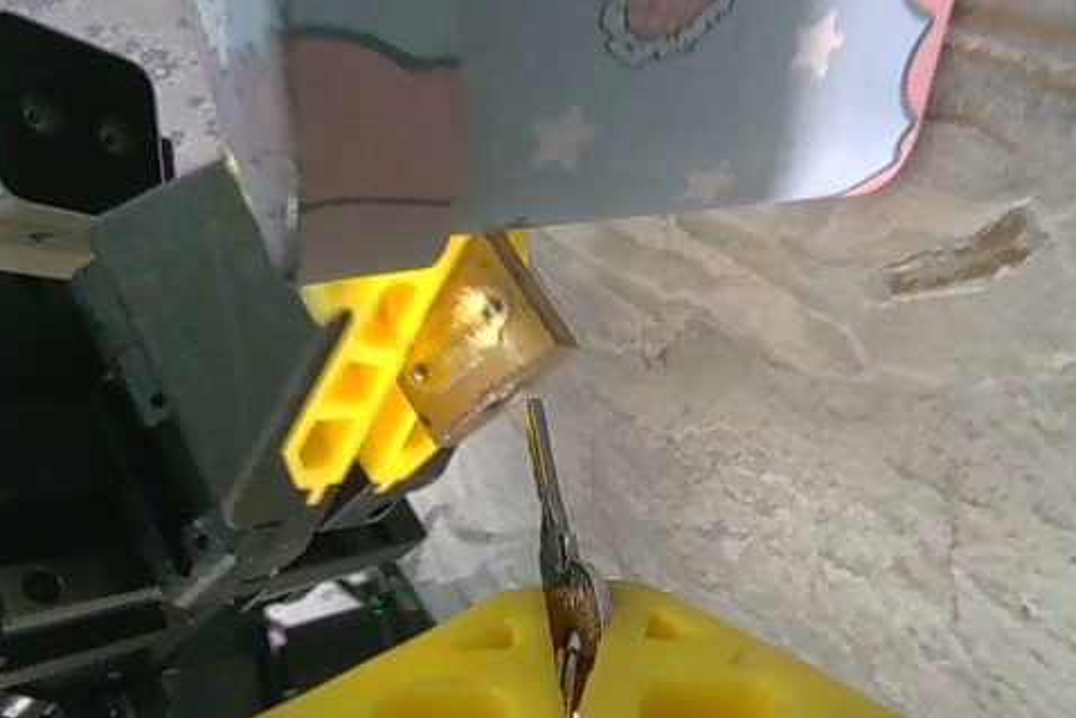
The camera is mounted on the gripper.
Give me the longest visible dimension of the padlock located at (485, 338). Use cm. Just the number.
3.0
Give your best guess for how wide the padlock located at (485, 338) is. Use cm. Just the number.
2.1
